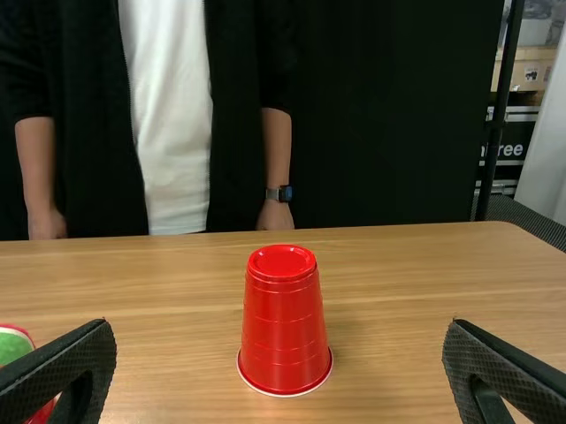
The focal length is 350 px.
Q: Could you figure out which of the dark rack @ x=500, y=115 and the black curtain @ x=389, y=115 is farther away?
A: The dark rack
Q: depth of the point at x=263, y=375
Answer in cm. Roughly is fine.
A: 31 cm
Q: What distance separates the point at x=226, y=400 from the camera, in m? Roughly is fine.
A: 0.31 m
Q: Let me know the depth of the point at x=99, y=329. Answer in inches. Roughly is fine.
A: 3 in
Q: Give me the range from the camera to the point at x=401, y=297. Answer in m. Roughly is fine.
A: 0.44 m
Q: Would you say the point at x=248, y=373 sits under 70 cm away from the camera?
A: Yep
